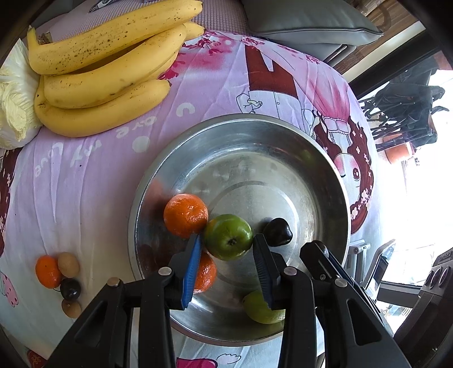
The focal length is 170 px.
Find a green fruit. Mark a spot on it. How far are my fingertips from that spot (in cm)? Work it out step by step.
Where the fingertips would meet: pixel (225, 239), depth: about 13.1 cm
Green fruit: pixel (228, 235), depth: about 11.0 cm
Ahead = object depth - fingertip depth = 11.0 - 13.1 = -2.1 cm
Right of the fingertips: about 0.2 cm
Down from the fingertips: about -0.8 cm
Distance = sqrt(ahead^2 + right^2 + down^2) = sqrt((-2.1)^2 + 0.2^2 + (-0.8)^2) = 2.3 cm
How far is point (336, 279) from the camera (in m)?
0.067
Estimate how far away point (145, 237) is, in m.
0.130
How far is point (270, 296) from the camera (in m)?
0.068
